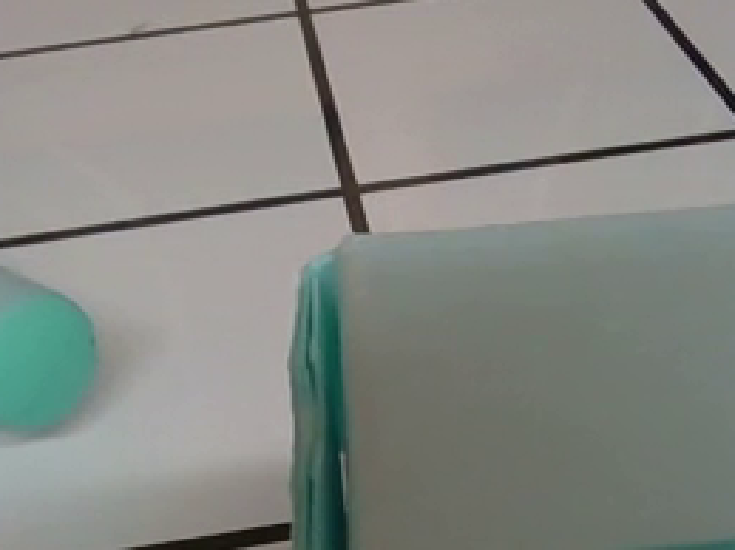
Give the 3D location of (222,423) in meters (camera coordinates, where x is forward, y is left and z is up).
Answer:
(0.208, 0.027, -0.028)

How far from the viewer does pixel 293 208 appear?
26.4 cm

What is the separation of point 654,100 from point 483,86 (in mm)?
44

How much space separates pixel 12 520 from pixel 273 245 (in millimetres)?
87

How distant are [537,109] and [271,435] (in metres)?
0.128

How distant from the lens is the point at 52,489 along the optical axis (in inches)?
7.80

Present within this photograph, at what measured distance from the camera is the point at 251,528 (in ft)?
0.615

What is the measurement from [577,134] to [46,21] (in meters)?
0.176

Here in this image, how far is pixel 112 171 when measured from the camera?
28.3 cm

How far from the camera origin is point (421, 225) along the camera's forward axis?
10.01 inches

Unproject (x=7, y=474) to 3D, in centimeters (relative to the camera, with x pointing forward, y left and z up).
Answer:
(20.2, 6.6, -3.7)

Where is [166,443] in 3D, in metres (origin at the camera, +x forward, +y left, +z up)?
(0.205, 0.037, -0.031)

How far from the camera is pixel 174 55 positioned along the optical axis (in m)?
0.331

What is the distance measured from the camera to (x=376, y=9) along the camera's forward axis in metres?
0.344

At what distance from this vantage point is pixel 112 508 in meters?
0.193

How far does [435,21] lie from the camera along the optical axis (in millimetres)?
336
